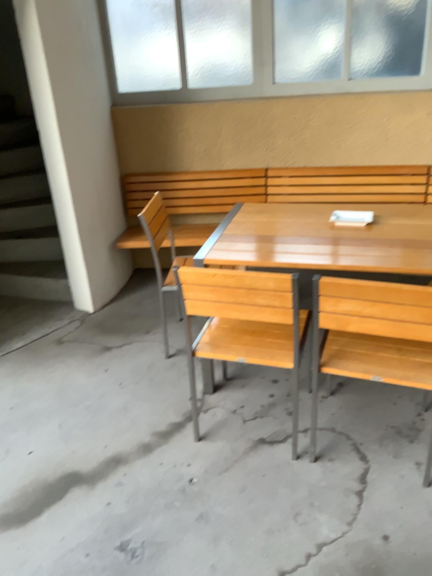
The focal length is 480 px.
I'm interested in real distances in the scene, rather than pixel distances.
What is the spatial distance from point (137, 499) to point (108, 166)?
245 cm

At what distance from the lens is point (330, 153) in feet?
11.1

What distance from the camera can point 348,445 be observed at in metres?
2.05

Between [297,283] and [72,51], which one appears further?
[72,51]

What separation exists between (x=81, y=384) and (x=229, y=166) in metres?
1.88

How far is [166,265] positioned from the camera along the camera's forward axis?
2674mm

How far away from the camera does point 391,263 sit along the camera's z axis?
1.97 meters

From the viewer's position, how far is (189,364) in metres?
2.10

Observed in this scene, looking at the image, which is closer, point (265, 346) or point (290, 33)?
point (265, 346)

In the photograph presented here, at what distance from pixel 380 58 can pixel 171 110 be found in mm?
1463

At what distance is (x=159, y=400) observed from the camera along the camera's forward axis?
7.87ft

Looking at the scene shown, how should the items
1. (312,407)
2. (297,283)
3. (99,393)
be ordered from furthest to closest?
(99,393)
(312,407)
(297,283)

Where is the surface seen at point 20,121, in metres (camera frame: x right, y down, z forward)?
(-1.75, -1.44, 4.31)

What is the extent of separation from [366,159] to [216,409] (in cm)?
206

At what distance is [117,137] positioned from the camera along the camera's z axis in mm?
3527

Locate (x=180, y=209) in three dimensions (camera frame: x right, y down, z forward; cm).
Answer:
(-26, -55, 362)

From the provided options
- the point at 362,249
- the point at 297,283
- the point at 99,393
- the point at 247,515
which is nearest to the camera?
the point at 297,283

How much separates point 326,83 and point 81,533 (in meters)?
3.07

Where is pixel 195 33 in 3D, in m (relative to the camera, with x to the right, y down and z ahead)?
(-0.13, -1.74, 3.36)

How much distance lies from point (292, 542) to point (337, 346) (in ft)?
2.39

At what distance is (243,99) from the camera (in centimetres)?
340

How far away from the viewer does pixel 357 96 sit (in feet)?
10.6
